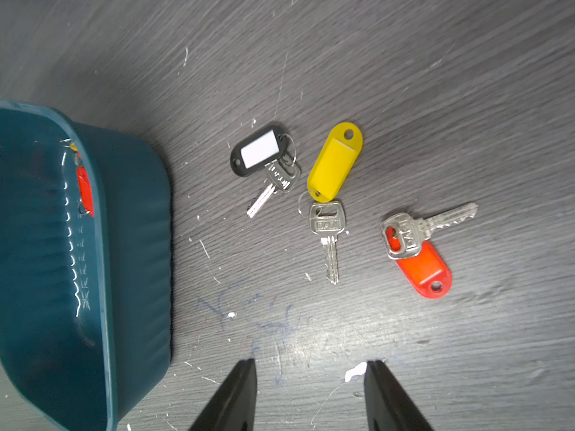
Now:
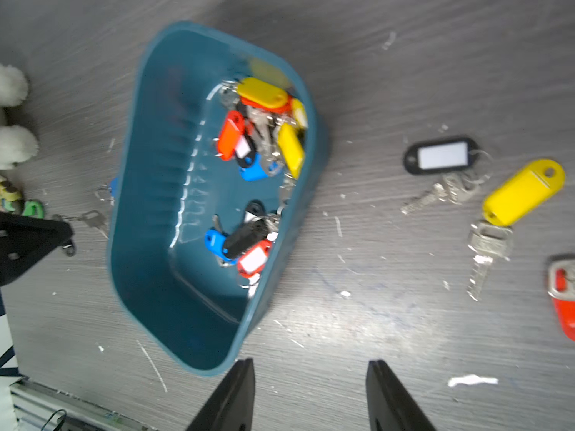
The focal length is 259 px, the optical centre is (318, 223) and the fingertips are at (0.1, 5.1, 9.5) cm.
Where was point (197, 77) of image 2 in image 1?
[37, 147]
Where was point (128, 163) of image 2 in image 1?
out of view
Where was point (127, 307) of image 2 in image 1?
[27, 398]
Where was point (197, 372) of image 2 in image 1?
out of view
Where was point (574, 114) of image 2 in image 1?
[349, 72]
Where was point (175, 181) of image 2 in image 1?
[57, 251]
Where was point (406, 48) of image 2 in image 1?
[200, 58]
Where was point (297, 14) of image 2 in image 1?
[110, 59]
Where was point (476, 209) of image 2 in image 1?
[304, 192]
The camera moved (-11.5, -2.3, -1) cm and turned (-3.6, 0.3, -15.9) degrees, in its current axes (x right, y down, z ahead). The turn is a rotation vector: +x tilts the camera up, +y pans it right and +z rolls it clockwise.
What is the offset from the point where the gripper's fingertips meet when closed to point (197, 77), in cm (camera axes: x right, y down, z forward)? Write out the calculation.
In image 1: (37, 147)
Lens distortion: small
Corrected for the turn = (37, 147) rotated by (3.6, -0.3, 15.9) degrees = (60, 51)
Shift in x = 60 - 197 = -137 px
Pixels from centre = 60 - 318 = -258 px
Depth = (focal length * move right - pixels from centre * move ahead) / shift = (259 * (-11.5) - (-258) * (-1)) / (-137) = (-2978.5 - 258) / (-137) = -3236.5 / (-137) = 23.6 cm
Right of the camera ~ -11.0 cm
Down from the camera ~ -12.4 cm
From the fingertips = (right, down, depth) - fingertips = (-11.0, -12.4, 23.6) - (0.1, 5.1, 9.5) = (-11.1, -17.5, 14.1) cm
If I closed now, would that point be between the fingertips? no
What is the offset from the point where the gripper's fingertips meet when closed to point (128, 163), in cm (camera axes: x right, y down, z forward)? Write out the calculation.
In image 1: out of view, so can't triangulate
Depth by eye ~ 22.5 cm
Right of the camera ~ -16.5 cm
Down from the camera ~ -4.9 cm
From the fingertips = (right, down, depth) - fingertips = (-16.5, -4.9, 22.5) - (0.1, 5.1, 9.5) = (-16.6, -10.0, 13.0) cm
If I closed now, would that point be between the fingertips? no
